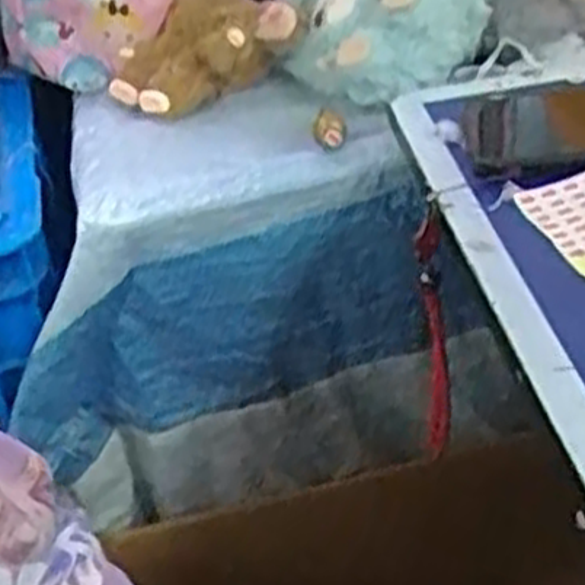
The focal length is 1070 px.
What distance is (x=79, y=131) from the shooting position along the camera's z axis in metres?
0.721

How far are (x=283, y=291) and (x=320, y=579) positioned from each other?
402mm

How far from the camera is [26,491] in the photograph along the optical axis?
14.37 inches

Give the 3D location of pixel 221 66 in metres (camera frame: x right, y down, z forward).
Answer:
(-0.046, -0.150, 0.721)

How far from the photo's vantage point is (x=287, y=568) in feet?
3.261

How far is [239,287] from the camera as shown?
674 millimetres

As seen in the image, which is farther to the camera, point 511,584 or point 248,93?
point 511,584

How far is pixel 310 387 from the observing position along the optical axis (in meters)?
0.717

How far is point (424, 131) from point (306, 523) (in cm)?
48.6

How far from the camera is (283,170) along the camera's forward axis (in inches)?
25.68

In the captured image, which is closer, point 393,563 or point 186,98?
point 186,98

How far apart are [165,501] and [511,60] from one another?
38.9 cm

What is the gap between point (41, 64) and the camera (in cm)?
79.1

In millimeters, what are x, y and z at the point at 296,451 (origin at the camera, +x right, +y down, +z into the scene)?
(3, 110, 742)

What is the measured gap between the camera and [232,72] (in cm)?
72.5

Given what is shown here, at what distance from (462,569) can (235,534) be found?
22.3 centimetres

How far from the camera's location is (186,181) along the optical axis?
0.652 meters

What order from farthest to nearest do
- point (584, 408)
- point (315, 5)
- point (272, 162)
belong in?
point (315, 5)
point (272, 162)
point (584, 408)

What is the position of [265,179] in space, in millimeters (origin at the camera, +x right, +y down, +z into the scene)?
(-16, -68, 650)

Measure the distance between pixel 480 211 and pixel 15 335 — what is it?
1.027 ft

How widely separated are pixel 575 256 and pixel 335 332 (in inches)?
9.34

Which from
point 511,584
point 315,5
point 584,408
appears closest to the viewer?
point 584,408

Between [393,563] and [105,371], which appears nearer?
[105,371]
